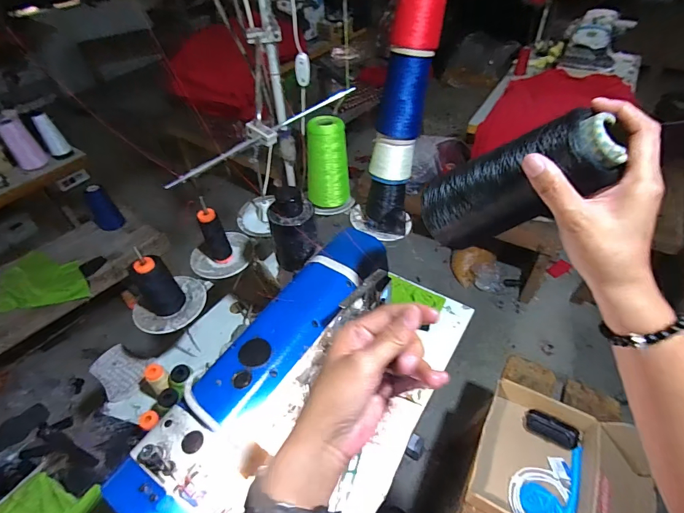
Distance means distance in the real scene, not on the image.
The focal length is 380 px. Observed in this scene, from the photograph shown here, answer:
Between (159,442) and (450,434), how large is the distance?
4.211ft

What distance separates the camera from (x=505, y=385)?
904mm

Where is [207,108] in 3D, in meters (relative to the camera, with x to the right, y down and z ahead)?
(-0.775, -0.849, 2.160)

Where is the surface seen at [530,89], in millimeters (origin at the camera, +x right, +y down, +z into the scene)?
(796, -705, 1590)

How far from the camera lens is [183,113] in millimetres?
2224

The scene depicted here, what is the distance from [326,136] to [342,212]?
0.550ft

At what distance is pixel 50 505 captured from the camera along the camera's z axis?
2.002 feet

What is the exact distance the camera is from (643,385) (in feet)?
0.943

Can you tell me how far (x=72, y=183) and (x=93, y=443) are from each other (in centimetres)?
119.3

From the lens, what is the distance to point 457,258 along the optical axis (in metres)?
1.897

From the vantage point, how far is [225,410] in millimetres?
436

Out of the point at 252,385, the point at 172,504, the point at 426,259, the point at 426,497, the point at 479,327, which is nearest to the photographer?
the point at 172,504

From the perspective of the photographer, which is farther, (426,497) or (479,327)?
(479,327)

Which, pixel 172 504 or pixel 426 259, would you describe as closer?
pixel 172 504

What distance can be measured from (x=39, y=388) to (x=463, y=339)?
1.676 meters

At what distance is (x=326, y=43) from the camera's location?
7.767ft

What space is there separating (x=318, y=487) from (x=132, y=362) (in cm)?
72.6

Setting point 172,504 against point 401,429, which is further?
point 401,429

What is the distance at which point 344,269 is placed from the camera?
58.1cm

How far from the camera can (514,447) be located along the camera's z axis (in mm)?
862

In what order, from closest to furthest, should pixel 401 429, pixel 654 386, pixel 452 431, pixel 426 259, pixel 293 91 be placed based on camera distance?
1. pixel 654 386
2. pixel 401 429
3. pixel 452 431
4. pixel 426 259
5. pixel 293 91

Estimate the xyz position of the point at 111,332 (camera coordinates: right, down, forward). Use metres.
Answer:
(-1.073, 0.353, 1.749)

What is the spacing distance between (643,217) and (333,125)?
0.527m
